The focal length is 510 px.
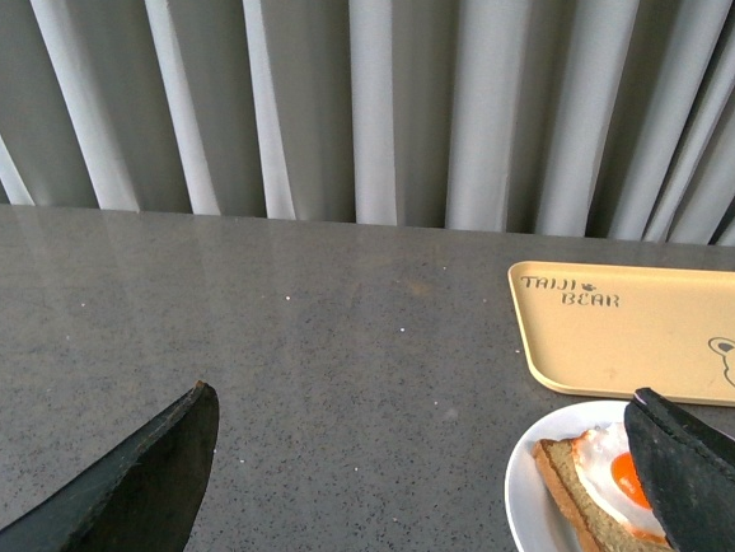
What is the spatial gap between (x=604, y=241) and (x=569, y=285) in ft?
0.501

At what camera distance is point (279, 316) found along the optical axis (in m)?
0.540

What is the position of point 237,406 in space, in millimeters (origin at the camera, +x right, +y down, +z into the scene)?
(-110, 110, 424)

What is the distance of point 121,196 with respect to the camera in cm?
76.4

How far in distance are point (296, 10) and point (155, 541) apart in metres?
0.618

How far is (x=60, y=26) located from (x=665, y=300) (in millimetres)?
783

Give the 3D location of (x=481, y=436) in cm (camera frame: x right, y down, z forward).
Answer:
(9.0, 12.8, 39.6)

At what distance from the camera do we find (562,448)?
33.7 cm

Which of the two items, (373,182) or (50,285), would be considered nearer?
(50,285)

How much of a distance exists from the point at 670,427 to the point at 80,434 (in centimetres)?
43.3

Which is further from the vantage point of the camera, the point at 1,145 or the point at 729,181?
the point at 1,145

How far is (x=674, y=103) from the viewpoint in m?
0.585

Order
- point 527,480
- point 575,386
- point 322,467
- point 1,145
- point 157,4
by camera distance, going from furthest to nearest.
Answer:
point 1,145 → point 157,4 → point 575,386 → point 322,467 → point 527,480

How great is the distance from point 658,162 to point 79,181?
2.726 feet

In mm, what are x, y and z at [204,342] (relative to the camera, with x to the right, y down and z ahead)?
(-162, 66, 501)

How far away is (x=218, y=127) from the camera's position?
692mm

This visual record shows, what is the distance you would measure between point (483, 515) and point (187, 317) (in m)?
0.358

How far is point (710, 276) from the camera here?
0.589 m

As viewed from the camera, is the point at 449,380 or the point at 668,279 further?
the point at 668,279

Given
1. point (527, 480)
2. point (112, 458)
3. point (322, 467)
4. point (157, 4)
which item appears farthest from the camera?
point (157, 4)

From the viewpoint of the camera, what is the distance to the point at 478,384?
446mm

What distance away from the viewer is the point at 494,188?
68.0 centimetres

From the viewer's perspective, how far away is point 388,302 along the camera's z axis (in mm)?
564
